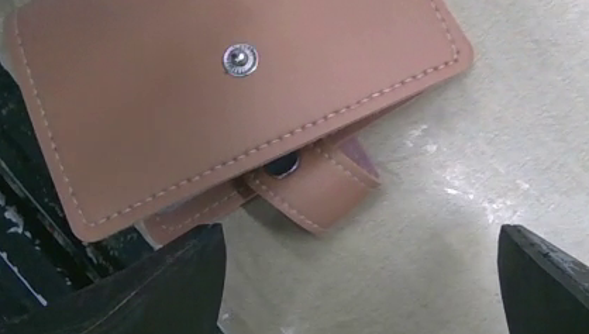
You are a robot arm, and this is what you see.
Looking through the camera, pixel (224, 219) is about 18cm away.
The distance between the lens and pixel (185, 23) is 16cm.
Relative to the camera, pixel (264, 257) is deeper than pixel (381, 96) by 3cm.
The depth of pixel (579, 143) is 17cm.
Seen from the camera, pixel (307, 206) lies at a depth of 16cm.
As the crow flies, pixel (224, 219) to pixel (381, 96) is 6cm.
